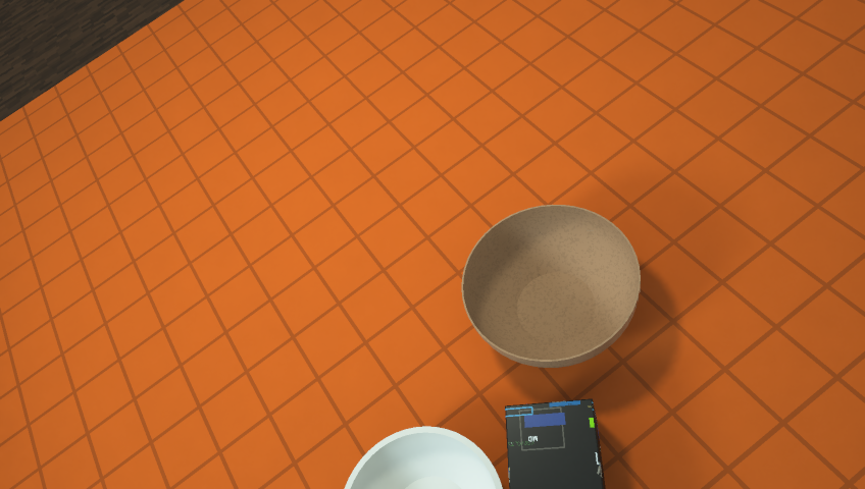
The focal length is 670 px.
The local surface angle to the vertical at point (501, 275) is 49 degrees.
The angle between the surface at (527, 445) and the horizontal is 0 degrees.
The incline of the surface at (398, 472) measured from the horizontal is 40 degrees.
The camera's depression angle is 55 degrees.
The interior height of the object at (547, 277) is 0.045 m.
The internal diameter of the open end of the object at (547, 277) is 0.119 m.
